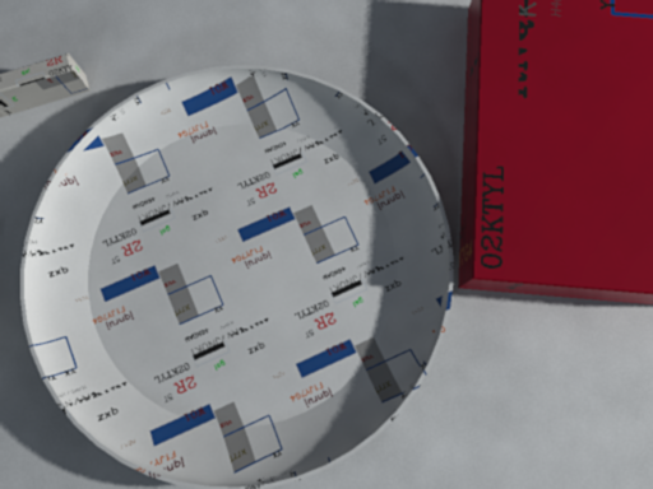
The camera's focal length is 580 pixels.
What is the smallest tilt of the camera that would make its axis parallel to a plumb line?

~13°.

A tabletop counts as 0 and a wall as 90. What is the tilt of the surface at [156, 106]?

~36°.

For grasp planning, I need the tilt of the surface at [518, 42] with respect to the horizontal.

~0°.

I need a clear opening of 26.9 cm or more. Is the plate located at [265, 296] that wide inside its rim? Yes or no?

No.

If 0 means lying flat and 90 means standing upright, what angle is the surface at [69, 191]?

~34°.

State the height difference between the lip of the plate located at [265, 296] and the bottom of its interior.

~1.5 cm.

